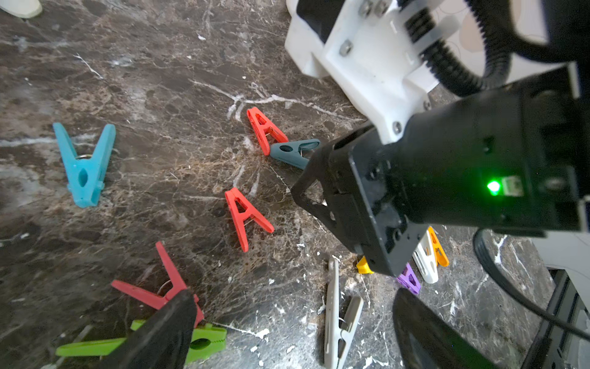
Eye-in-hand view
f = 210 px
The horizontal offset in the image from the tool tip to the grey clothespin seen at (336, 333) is 4 cm to the right.
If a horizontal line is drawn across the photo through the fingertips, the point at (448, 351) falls below it.
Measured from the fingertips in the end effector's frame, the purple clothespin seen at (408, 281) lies 13 cm to the right, 10 cm down and 9 cm forward.
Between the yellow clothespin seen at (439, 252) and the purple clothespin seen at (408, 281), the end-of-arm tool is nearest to the purple clothespin.
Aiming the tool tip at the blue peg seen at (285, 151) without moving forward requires 1 cm to the left and 2 cm up.
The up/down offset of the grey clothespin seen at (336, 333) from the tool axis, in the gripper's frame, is 9 cm down.
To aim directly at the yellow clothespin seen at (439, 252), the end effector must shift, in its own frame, down.
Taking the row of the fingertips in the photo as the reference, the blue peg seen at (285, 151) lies above it.
